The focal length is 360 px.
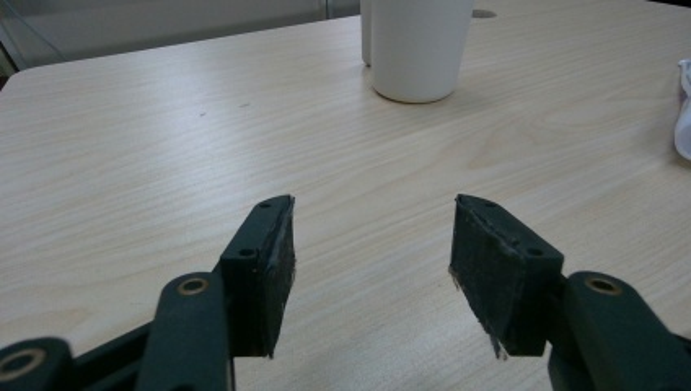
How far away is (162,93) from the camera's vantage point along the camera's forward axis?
0.975 feet

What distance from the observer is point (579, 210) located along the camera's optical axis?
18.3 centimetres

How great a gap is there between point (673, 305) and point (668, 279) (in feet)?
0.051

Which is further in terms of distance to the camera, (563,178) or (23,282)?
(563,178)

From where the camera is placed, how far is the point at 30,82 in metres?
0.317

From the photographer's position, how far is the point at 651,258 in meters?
0.159

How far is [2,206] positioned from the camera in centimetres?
18.5

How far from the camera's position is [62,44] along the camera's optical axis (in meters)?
1.238

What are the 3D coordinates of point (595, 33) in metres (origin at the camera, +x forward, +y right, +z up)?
(0.446, 0.317, 0.206)

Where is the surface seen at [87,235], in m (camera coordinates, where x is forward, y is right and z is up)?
(0.169, -0.124, -0.019)

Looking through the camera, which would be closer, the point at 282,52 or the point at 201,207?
the point at 201,207

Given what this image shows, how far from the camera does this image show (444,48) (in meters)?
0.244

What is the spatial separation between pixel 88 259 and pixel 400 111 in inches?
8.45

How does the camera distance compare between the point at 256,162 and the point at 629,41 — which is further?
the point at 629,41

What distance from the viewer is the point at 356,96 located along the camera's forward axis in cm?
29.2

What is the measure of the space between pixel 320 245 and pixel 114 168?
0.465 ft

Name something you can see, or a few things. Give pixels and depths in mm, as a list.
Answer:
- mug (419,43): 241 mm

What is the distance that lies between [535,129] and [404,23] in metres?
0.118
